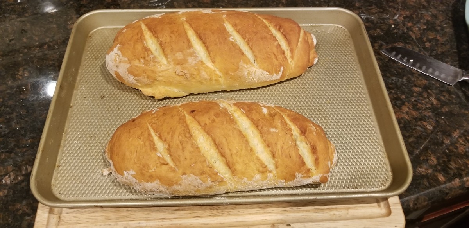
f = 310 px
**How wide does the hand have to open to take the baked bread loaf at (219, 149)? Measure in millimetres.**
Edge to edge, the baked bread loaf at (219, 149) spans 105 mm.

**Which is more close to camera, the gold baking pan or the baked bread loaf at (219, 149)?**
Of the gold baking pan and the baked bread loaf at (219, 149), the shallower in depth is the baked bread loaf.

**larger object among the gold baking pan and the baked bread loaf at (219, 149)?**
Between the gold baking pan and the baked bread loaf at (219, 149), the one that would be longer end to end is the gold baking pan.

